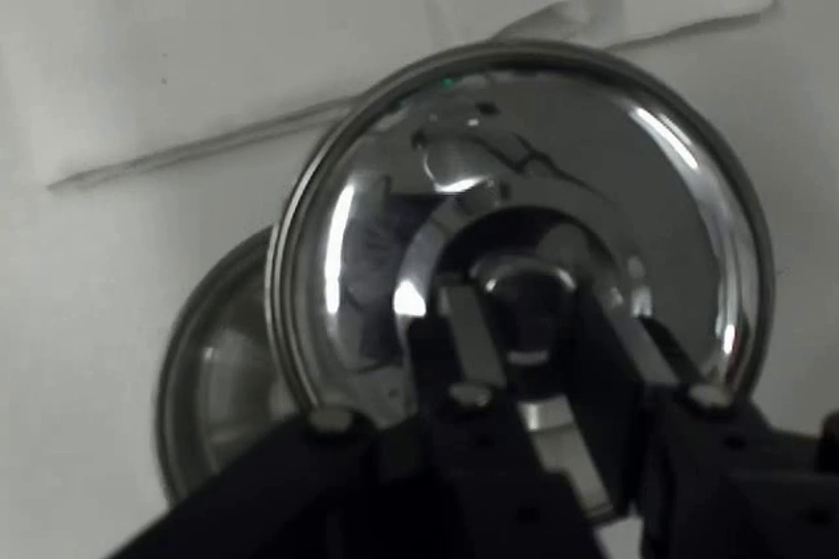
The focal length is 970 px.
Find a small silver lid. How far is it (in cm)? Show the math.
Position in the image: (533, 129)
Endpoints: (270, 249), (757, 204)
Size in the image = √((757 − 270)² + (249 − 204)²) = 489 px
Physical size ≈ 9.3 cm
Distance from the camera = focal length × physical size / size in the image = 970 × 9.3 / 489 = 18.4 cm
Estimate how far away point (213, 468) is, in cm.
25.2
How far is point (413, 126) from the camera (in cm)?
18.5
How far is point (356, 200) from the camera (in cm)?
18.4
